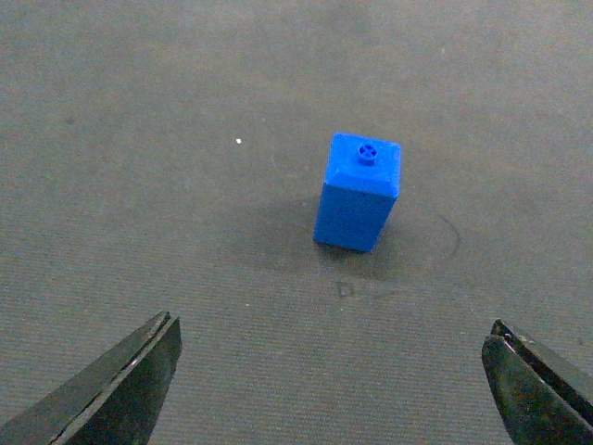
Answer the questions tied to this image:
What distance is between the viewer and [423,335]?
0.248 meters

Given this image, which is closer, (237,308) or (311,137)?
(237,308)

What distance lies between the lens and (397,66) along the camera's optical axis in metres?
0.419

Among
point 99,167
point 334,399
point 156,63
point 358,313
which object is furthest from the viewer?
point 156,63

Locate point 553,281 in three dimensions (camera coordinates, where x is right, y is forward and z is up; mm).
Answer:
(185, 277, -36)

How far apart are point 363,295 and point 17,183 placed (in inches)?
10.99

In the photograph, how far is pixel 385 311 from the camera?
255 mm

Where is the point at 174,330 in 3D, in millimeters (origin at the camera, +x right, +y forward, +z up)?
(-34, 97, -25)

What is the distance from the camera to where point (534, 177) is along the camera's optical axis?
1.107 ft

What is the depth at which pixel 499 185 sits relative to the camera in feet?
1.075

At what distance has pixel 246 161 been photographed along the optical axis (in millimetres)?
320

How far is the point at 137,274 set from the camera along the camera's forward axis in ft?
0.836

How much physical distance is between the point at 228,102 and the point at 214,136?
0.049 metres

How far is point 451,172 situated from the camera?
33.2cm

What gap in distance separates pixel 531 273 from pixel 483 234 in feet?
0.146

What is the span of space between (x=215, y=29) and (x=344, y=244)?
0.321 m

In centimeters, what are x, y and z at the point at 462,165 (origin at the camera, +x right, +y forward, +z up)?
(14.3, 33.8, 6.1)

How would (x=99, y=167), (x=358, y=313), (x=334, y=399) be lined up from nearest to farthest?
(x=334, y=399) < (x=358, y=313) < (x=99, y=167)

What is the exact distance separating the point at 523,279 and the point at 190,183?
26.8 centimetres

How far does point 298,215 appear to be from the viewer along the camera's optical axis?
11.50 inches

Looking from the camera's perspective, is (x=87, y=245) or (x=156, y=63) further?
(x=156, y=63)

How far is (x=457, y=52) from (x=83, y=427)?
511mm

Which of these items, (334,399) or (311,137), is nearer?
(334,399)
